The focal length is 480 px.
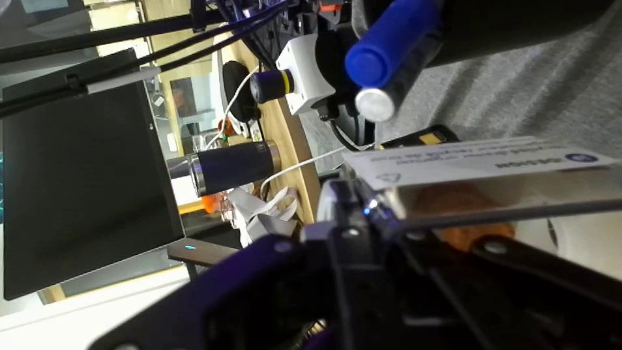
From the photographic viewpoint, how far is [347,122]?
597 millimetres

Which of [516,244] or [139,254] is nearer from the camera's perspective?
[516,244]

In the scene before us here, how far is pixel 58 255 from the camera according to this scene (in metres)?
0.938

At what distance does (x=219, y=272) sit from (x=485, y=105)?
0.975 ft

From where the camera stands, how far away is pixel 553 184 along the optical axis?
6.00 inches

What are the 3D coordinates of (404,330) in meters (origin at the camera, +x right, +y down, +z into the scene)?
(0.017, 0.028, 0.088)

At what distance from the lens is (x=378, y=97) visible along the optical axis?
0.542 ft

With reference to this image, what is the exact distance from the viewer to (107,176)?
1.030 metres

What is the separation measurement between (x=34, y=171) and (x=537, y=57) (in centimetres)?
107.7

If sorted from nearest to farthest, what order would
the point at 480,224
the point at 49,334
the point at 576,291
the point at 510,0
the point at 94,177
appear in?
the point at 576,291 < the point at 480,224 < the point at 510,0 < the point at 94,177 < the point at 49,334

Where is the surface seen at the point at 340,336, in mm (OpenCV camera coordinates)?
(5, 29, 86)

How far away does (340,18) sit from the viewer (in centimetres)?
49.2

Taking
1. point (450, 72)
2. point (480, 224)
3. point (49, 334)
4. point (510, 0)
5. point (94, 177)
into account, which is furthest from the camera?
point (49, 334)

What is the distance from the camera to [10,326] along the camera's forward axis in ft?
7.985

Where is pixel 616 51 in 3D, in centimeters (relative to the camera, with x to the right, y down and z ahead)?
(15.5, -6.3, 25.8)

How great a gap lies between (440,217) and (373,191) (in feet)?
0.079

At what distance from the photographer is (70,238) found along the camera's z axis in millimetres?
956

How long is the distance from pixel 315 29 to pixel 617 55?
0.353 metres

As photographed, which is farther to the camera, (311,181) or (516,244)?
(311,181)

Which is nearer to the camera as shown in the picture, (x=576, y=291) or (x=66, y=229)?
(x=576, y=291)

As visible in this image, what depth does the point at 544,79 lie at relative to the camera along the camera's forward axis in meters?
0.303

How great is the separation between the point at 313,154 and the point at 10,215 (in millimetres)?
697

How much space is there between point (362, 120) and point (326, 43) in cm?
9.4
